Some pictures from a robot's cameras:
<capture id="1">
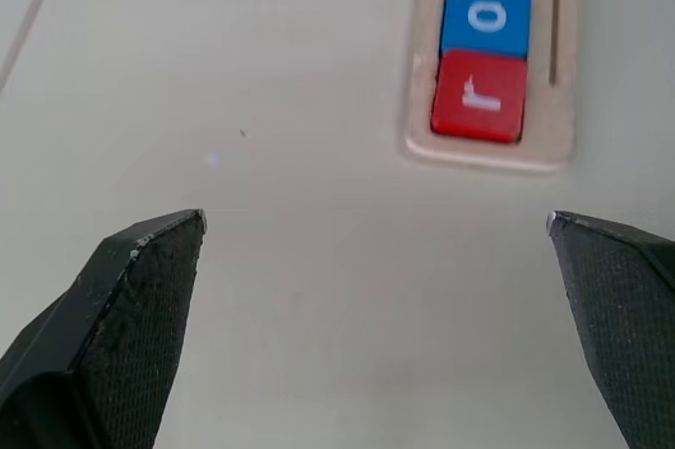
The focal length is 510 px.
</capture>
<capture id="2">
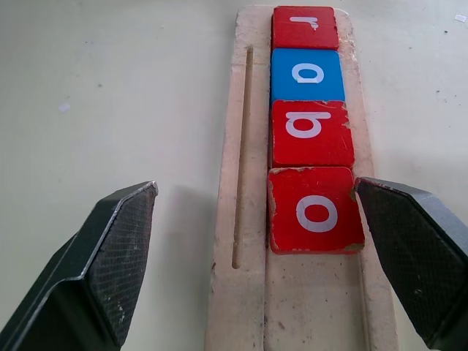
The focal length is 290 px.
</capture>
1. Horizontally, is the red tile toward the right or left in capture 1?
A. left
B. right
B. right
